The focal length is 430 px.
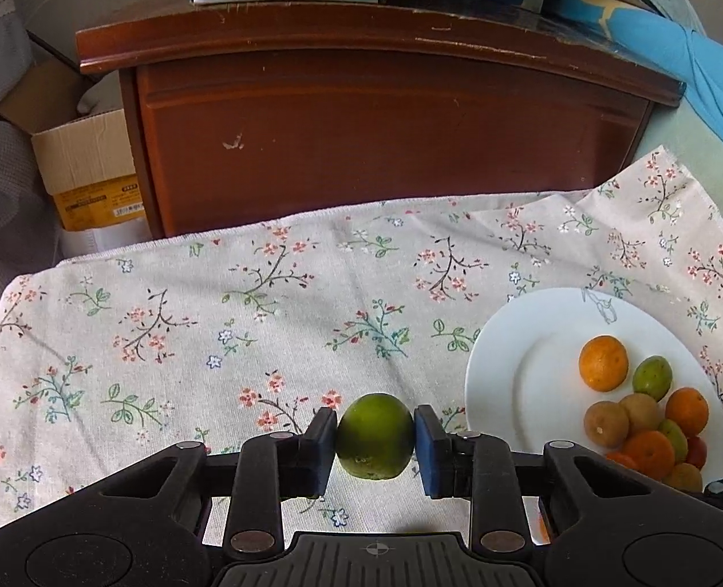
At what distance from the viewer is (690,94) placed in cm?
28.7

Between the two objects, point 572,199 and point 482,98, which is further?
point 572,199

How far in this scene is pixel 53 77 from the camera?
1.337 ft

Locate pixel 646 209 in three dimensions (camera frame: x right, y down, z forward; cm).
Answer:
(27.6, -8.6, 34.4)

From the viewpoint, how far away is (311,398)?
223mm

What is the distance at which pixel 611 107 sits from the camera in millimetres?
311

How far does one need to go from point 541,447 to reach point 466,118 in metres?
0.236

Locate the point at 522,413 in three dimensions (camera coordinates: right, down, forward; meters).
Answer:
(0.090, 0.067, 0.222)

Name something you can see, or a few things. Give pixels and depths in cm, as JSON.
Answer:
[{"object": "cloth", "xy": [177, 331], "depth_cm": 24.5}, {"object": "green fruit", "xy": [374, 436], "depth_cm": 13.3}, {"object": "brown cabinet", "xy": [378, 130], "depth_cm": 29.1}]

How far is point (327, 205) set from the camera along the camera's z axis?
329 millimetres

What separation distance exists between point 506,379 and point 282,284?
0.501ft

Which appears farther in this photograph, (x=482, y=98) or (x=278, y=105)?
(x=482, y=98)

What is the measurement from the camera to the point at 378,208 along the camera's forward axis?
33.1 centimetres

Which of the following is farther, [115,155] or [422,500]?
[115,155]

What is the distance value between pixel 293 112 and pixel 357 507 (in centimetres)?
23.9

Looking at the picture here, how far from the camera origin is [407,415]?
0.140 m

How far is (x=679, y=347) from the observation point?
0.256 m

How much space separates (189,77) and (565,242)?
0.321 m
